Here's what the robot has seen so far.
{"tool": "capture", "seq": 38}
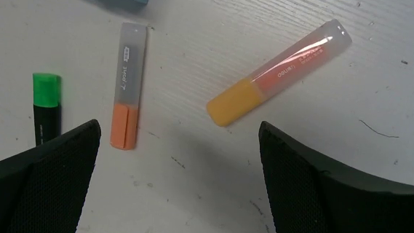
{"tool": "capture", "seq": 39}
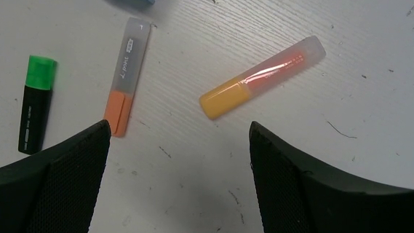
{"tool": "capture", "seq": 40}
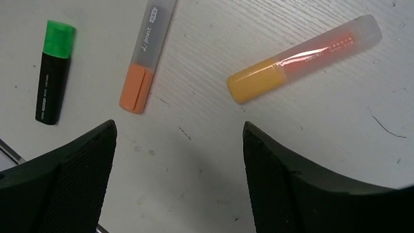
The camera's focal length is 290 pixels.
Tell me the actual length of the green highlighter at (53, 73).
10.4 cm

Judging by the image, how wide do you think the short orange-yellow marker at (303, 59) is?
2.5 cm

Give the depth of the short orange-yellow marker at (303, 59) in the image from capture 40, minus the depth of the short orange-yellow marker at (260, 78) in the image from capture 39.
-3.5 cm

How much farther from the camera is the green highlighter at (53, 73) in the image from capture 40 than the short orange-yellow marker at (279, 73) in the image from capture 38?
6.6 cm

